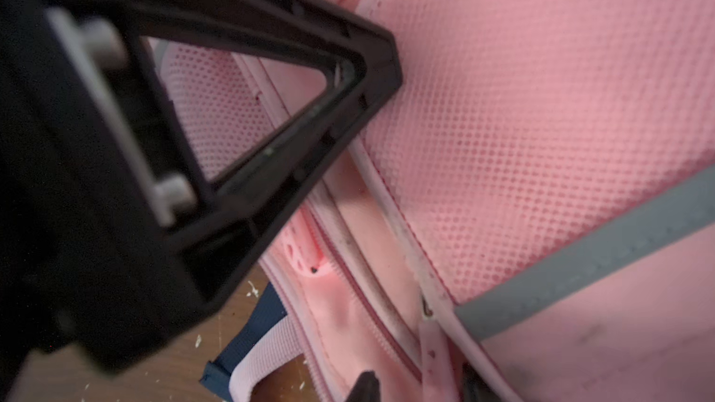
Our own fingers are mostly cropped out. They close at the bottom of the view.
Does reaching the pink backpack near (592, 184) mean moving the hand left or right? -> right
Along the approach vector, what's the offset from the TCP to the pink backpack near (592, 184)? -> 0.6 cm
How far do you have to raise or lower the gripper, in its own frame, to point straight at the pink backpack near (592, 184)? -> up 5.9 cm
